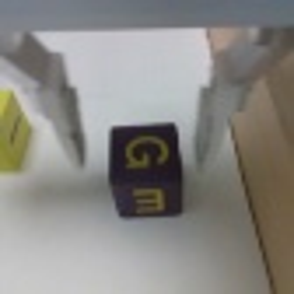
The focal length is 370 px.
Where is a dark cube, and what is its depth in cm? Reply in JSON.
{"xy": [148, 169], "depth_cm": 17.8}
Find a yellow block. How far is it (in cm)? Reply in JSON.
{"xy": [12, 131], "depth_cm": 21.6}
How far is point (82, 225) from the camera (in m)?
0.20
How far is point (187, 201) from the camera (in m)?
0.21
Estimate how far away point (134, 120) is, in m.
0.24
